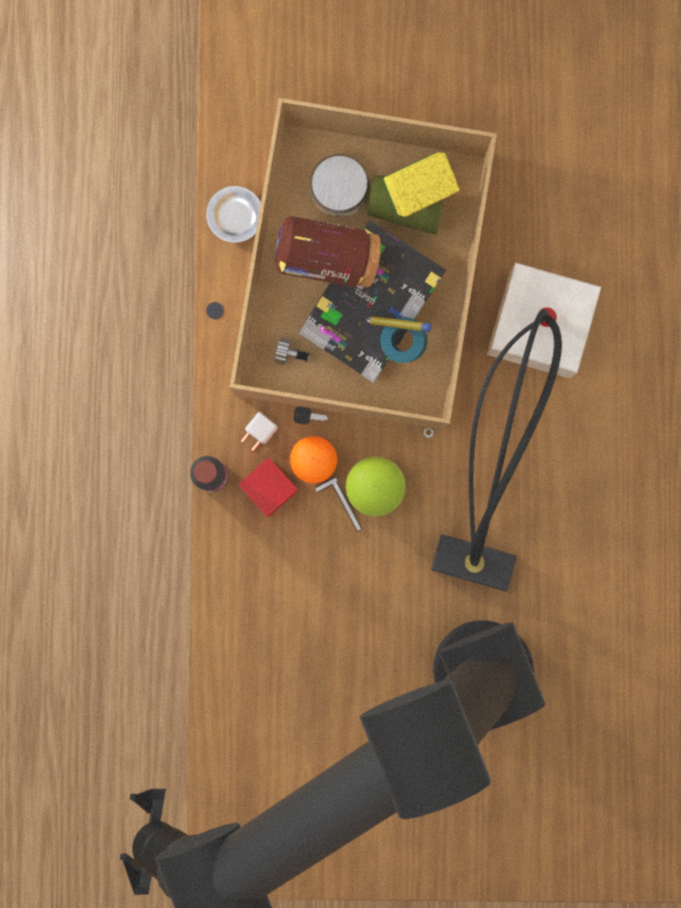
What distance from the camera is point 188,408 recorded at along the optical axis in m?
2.940

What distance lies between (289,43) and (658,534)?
0.876 m

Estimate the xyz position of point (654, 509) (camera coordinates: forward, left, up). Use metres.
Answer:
(2.327, -0.444, -0.078)

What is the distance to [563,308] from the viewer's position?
7.431 feet

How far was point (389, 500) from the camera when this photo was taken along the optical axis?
2.258 meters

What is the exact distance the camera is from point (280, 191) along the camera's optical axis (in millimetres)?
2349

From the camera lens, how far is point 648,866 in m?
2.298

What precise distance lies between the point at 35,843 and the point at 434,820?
2.990ft

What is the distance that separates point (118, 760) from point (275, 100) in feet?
3.991

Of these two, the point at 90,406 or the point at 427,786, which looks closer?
the point at 427,786

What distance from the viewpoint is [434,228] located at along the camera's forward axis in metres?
2.287

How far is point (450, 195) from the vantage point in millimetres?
2349

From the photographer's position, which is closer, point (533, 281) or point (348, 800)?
point (348, 800)

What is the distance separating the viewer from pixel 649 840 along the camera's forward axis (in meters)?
2.300

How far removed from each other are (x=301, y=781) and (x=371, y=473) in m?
0.445

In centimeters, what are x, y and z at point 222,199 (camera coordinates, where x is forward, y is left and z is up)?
(234.2, 16.8, 36.2)

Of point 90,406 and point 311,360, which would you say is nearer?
point 311,360
